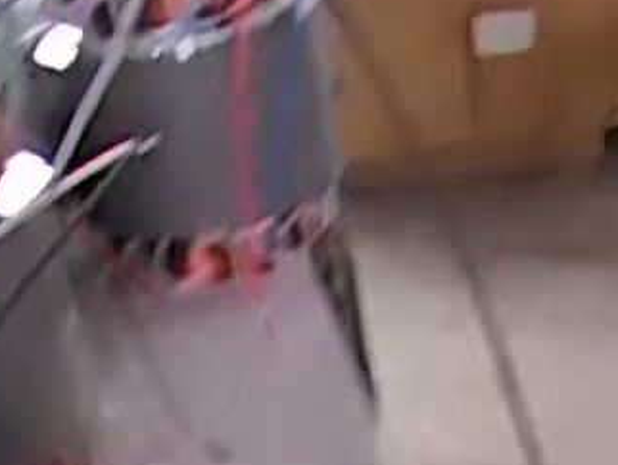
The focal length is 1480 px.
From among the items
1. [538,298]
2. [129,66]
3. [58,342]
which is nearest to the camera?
[58,342]

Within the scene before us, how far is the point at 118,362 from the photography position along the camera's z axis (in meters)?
0.685

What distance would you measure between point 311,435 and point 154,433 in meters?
0.074

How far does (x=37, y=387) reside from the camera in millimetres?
657

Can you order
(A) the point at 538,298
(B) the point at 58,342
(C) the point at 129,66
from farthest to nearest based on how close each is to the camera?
1. (A) the point at 538,298
2. (C) the point at 129,66
3. (B) the point at 58,342

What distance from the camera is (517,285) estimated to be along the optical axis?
2.846 metres

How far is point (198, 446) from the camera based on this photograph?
26.95 inches

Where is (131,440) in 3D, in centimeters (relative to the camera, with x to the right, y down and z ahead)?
(-8.1, 9.5, 67.5)

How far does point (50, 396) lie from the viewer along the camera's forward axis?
0.664m

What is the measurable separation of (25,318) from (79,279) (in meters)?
0.036

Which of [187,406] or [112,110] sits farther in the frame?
[112,110]

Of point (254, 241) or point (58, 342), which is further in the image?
point (254, 241)

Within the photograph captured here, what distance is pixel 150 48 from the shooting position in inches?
31.82

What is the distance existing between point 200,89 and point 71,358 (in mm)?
200

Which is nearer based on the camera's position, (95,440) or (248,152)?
(95,440)

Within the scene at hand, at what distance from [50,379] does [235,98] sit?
0.713 feet

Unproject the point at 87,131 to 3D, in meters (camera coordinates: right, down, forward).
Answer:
(-0.124, -0.057, 0.830)

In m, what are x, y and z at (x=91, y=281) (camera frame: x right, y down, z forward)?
(-0.101, 0.023, 0.683)

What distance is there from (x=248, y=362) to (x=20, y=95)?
22.5 cm

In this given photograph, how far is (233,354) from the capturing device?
711 millimetres

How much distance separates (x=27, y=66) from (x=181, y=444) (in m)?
0.261

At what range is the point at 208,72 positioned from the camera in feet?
2.637

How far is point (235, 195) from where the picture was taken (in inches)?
32.95
